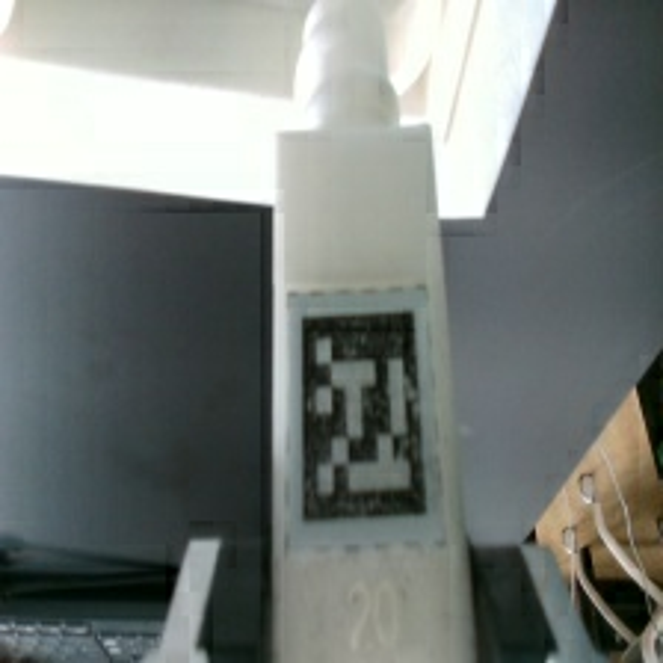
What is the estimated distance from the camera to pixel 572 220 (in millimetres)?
216

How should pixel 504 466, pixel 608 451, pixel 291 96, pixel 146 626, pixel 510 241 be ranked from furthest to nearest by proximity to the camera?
pixel 608 451 → pixel 146 626 → pixel 504 466 → pixel 510 241 → pixel 291 96

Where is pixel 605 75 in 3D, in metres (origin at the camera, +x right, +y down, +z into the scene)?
(0.103, -0.054, 0.179)

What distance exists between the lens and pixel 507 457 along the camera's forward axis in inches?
12.83

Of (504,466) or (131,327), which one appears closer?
(131,327)

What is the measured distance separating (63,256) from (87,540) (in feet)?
0.678

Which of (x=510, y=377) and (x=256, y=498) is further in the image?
(x=256, y=498)

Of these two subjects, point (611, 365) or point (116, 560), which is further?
point (116, 560)

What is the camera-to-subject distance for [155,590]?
421 millimetres

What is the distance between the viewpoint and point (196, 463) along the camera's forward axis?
31.8cm

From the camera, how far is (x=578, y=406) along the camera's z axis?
11.63 inches

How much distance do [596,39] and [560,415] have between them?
166 mm

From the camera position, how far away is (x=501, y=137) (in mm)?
154

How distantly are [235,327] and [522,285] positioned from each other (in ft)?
0.486

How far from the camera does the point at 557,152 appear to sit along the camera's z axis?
196mm

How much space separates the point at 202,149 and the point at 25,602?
0.371m

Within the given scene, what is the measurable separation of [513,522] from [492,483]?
53 mm

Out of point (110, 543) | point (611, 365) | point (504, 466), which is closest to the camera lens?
point (611, 365)

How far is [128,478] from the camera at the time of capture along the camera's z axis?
325 mm

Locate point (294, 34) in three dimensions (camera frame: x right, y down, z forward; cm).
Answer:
(-1.4, -5.4, 15.4)

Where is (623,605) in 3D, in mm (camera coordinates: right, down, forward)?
(1537, 842, 2511)

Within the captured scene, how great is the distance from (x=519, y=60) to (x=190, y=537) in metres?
0.326

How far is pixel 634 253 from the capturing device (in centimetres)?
22.8
